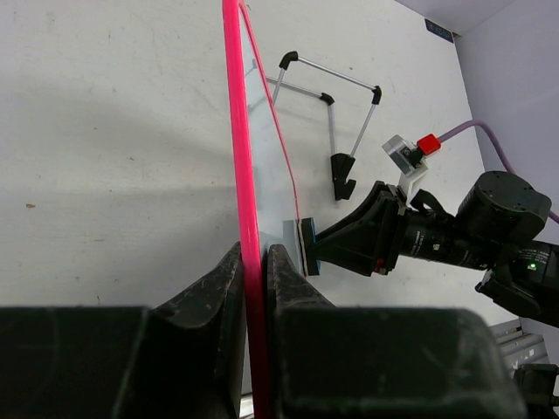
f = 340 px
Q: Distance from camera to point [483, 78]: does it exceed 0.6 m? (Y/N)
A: Y
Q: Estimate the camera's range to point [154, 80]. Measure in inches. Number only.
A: 16.0
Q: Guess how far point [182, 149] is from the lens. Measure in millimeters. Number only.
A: 407
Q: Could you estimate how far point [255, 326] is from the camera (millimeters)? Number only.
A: 41
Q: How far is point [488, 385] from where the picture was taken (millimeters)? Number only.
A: 30
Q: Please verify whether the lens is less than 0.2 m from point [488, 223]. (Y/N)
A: N
